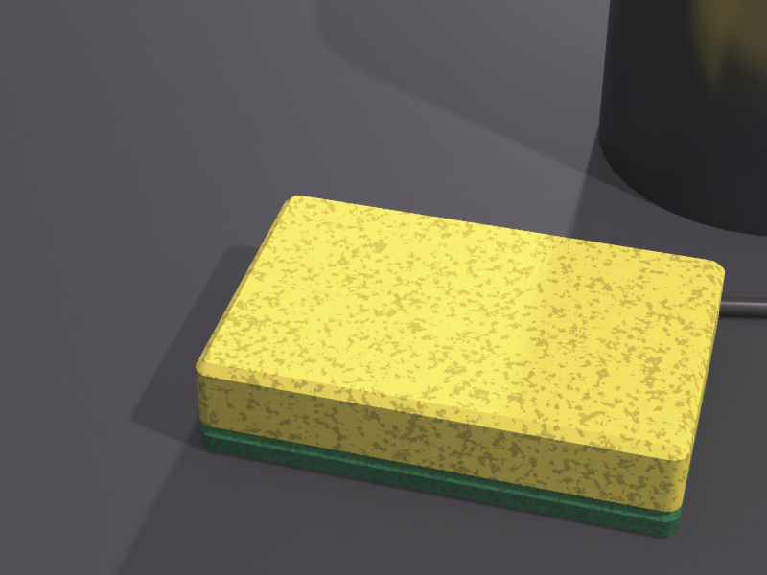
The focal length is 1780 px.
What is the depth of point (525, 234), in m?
0.41
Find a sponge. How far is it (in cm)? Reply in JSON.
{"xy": [467, 362], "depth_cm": 37.3}
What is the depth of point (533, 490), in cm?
36.9
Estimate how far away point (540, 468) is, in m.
0.36
